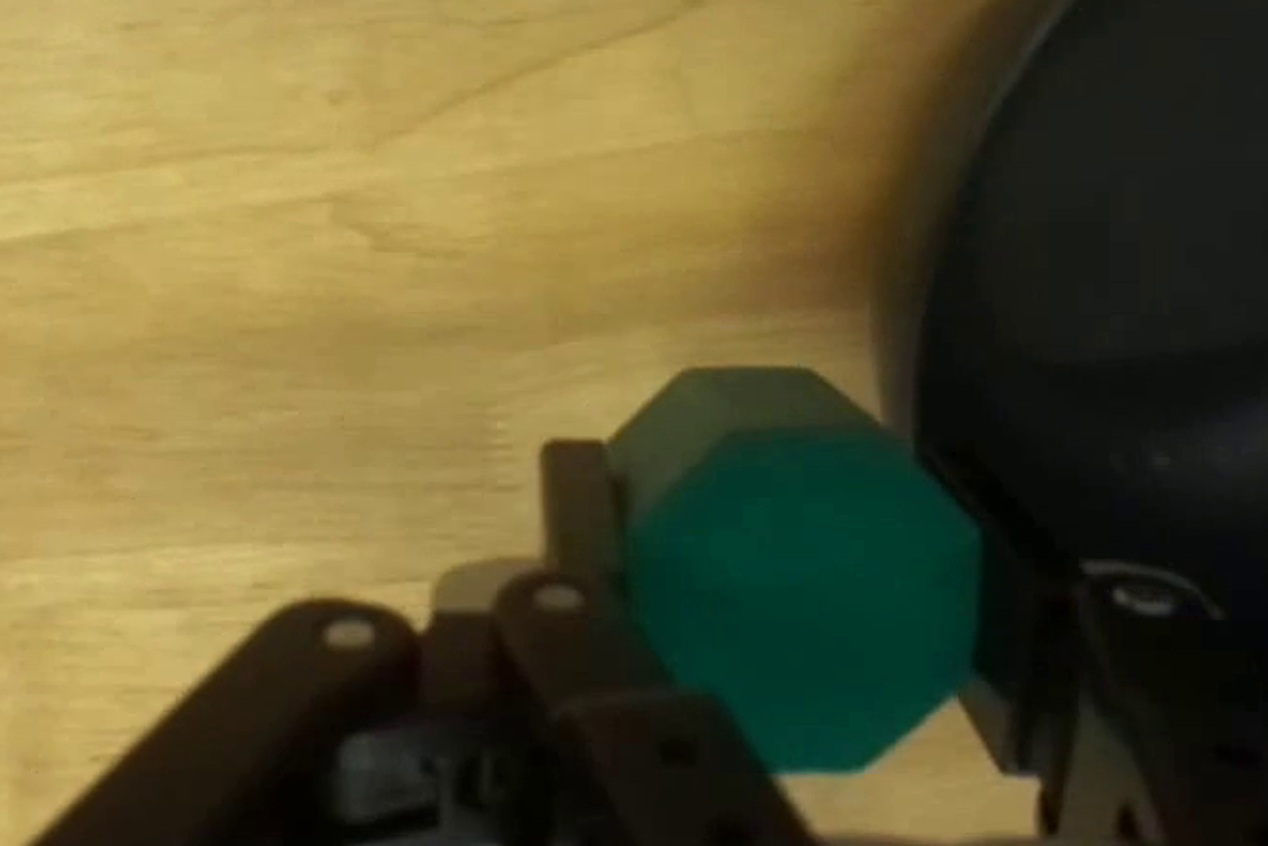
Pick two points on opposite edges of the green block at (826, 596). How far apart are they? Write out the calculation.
Physical span ≈ 5.2 cm
Endpoints: (641, 411), (937, 707)
Span in pixels = √((937 - 641)² + (707 - 411)²) = 419 px
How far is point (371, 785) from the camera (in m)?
0.115
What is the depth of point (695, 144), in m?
0.259
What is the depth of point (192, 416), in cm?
26.9
